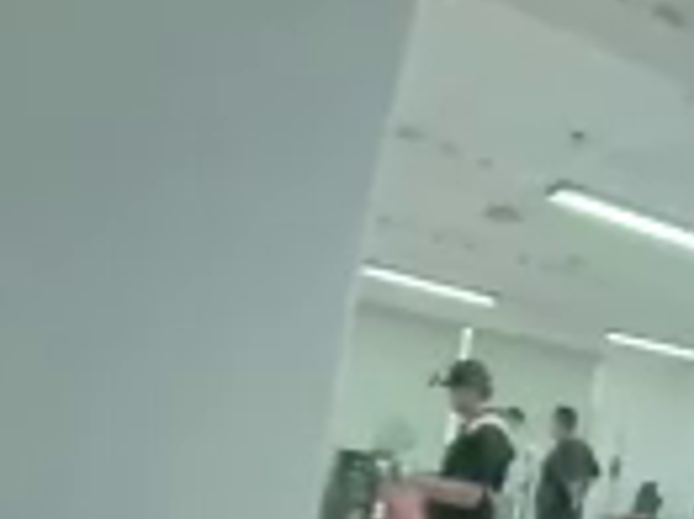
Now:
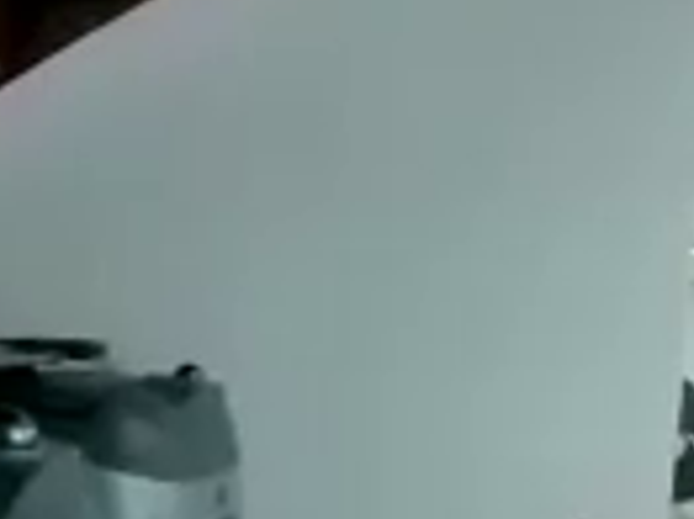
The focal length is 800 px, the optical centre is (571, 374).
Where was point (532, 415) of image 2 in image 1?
[165, 423]
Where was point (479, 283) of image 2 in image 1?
[119, 272]
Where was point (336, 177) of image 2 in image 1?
out of view
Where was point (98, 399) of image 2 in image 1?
out of view
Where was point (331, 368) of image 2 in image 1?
out of view
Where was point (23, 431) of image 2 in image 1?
out of view
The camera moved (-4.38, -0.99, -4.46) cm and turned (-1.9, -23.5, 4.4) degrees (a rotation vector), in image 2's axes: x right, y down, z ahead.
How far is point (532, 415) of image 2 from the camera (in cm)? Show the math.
Match in image 1: (165, 423)
Lens distortion: too large to triangulate
Depth ≈ 154.2 cm
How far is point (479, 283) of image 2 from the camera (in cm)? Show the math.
Match in image 1: (119, 272)
Lens distortion: too large to triangulate
Depth ≈ 150.3 cm
